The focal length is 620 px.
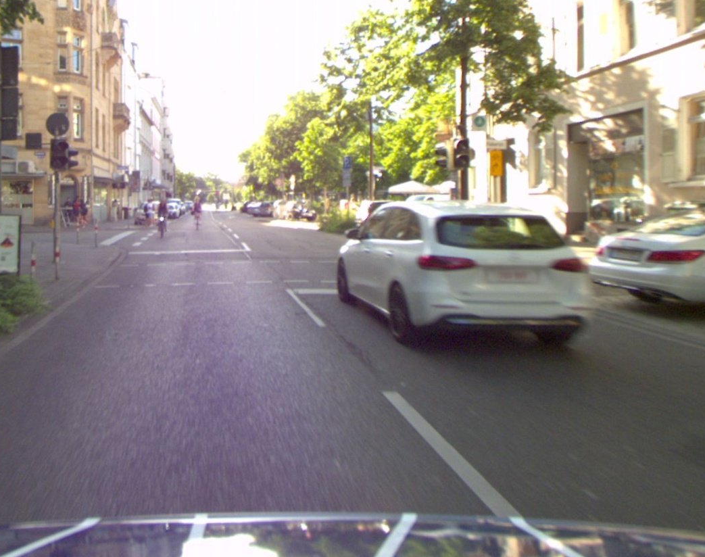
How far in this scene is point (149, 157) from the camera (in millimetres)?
72033

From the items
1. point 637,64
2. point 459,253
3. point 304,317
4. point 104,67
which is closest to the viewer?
point 459,253

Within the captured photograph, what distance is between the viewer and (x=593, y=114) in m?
22.0

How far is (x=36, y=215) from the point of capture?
31.9 metres

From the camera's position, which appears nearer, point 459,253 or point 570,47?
point 459,253

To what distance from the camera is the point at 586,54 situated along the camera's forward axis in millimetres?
23261

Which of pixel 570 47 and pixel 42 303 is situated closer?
pixel 42 303

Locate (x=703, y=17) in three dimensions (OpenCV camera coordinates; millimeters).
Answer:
(9310, -7400, 19433)

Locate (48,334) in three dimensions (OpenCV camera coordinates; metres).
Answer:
(-3.97, 0.77, 7.38)

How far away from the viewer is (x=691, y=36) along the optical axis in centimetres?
1794

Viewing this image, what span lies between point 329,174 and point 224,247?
27.6 metres

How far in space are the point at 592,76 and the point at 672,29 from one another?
3.69 m

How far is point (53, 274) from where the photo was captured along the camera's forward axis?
12729 mm

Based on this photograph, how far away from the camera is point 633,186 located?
22028 mm

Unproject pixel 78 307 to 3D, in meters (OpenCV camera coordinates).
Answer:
(-4.56, 0.52, 9.44)

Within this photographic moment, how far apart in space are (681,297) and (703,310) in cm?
34

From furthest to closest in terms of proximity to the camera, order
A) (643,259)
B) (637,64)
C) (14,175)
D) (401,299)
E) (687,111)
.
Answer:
(14,175), (637,64), (687,111), (643,259), (401,299)

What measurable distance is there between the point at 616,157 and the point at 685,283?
1348cm

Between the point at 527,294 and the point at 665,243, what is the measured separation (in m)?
4.37

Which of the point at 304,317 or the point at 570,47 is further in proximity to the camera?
the point at 570,47

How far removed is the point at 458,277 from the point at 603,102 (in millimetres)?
18056

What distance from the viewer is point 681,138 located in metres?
18.6

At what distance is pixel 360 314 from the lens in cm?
862
